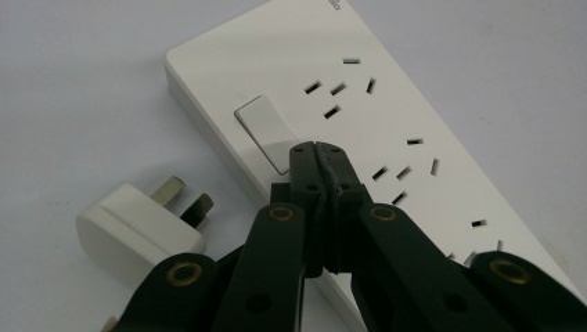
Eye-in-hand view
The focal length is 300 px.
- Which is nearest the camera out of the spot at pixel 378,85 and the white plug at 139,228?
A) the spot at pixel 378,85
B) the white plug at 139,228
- B) the white plug at 139,228
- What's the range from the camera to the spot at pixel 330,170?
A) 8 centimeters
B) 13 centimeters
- A) 8 centimeters
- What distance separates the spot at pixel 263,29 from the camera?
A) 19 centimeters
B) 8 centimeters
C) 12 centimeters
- C) 12 centimeters
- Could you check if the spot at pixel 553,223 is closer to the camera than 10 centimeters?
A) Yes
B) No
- B) No
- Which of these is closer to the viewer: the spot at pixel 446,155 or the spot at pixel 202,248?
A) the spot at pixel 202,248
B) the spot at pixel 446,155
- A) the spot at pixel 202,248
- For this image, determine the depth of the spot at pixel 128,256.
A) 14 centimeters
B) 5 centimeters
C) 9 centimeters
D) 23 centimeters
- C) 9 centimeters
